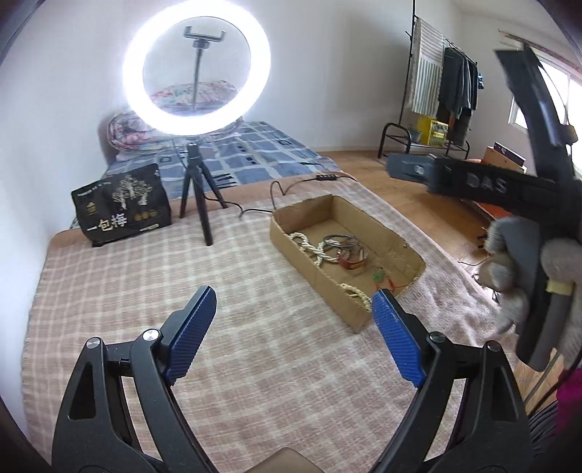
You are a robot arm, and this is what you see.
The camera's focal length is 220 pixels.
<question>What's the depth to the spot at pixel [276, 180]? Use centimeters.</question>
<answer>67.1</answer>
<question>What's the spatial distance between the spot at pixel [254, 111] and the spot at pixel [276, 180]? Use centimeters.</question>
<answer>113.7</answer>
<question>Looking at this photo, what's the depth of the spot at pixel [308, 316]? Use centimeters.</question>
<answer>31.9</answer>
<question>Which is nearest the camera out of the spot at pixel [254, 111] and the box at [316, 276]?</question>
<answer>box at [316, 276]</answer>
<question>How much farther into the scene does the spot at pixel [178, 108] lie than the spot at pixel [394, 171]? Use centimeters.</question>
<answer>70.4</answer>
<question>From the box at [316, 276], how far is the spot at pixel [308, 316]? Use centimeters.</question>
<answer>6.2</answer>
<question>Give me the range from the camera to the spot at pixel [162, 212]. Use centimeters.</question>
<answer>44.8</answer>
